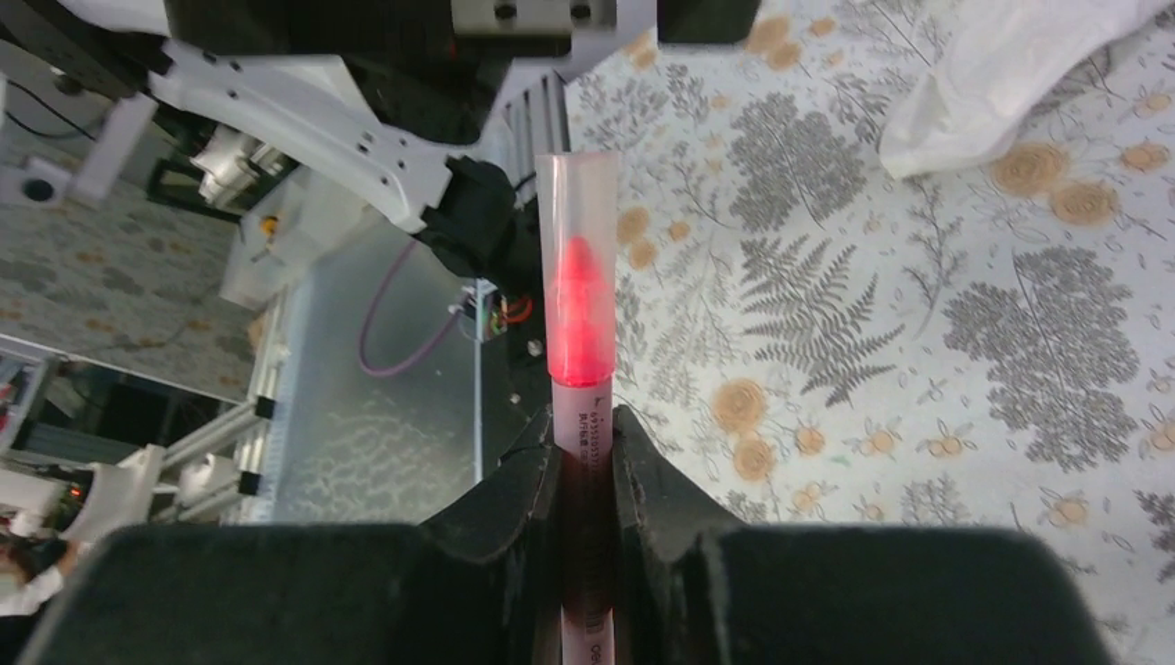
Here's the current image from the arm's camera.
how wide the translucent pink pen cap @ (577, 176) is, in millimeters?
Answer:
12 millimeters.
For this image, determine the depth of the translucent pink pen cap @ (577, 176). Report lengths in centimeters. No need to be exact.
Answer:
9 centimeters.
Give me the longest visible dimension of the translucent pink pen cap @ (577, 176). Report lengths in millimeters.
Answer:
38 millimeters.
